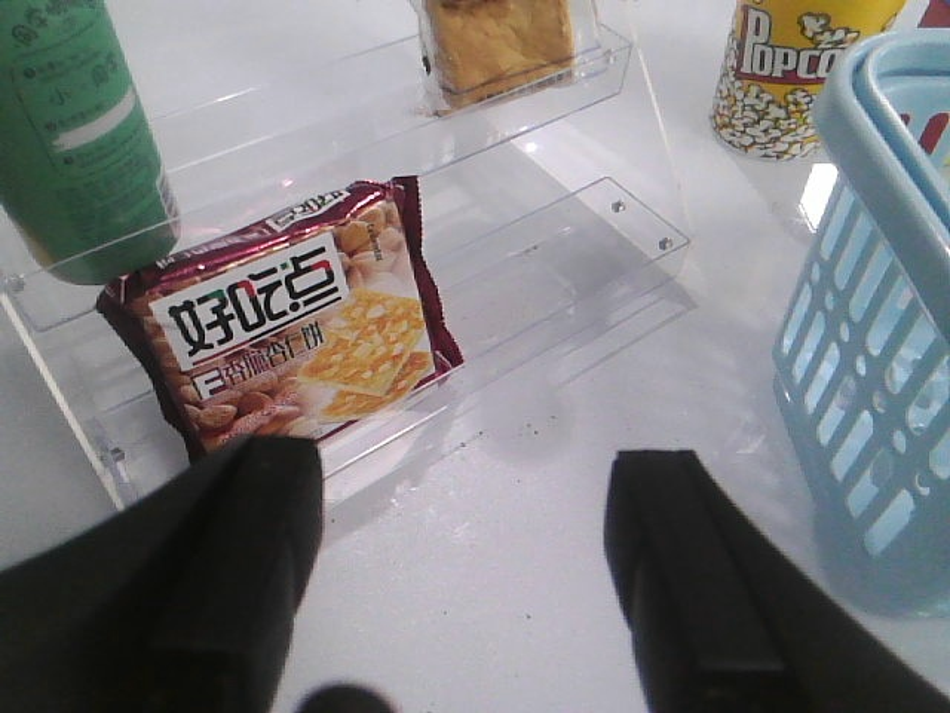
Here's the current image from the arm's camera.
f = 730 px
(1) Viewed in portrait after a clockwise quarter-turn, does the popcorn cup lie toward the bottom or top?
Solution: bottom
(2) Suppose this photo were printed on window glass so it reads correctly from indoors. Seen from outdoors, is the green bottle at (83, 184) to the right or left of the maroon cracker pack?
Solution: right
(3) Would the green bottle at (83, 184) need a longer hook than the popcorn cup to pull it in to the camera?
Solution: no
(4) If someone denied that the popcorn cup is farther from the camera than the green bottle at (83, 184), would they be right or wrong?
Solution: wrong
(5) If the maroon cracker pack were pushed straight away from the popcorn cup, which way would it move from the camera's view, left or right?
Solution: left
